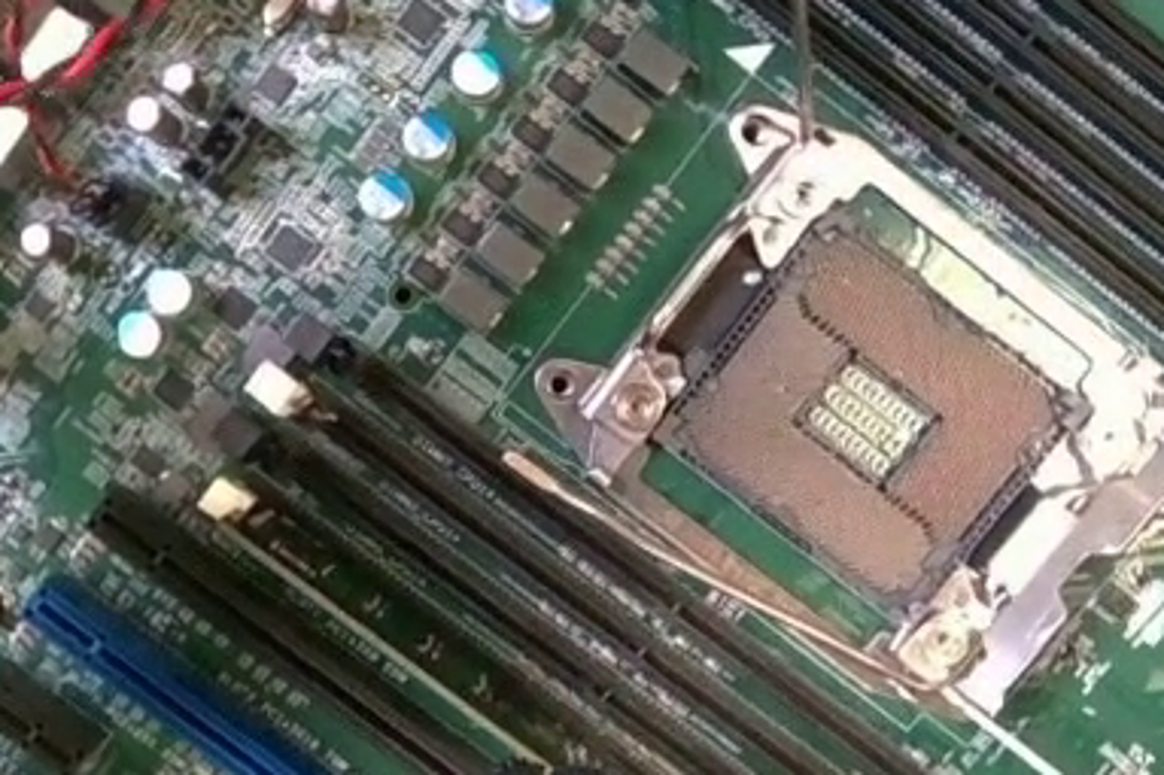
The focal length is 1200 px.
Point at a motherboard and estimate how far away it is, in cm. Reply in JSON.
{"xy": [369, 110], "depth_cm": 21.3}
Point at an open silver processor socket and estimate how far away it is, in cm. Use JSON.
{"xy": [870, 423], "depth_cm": 21.4}
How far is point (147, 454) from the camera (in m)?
0.220
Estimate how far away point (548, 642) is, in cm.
21.7
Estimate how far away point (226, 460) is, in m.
0.219
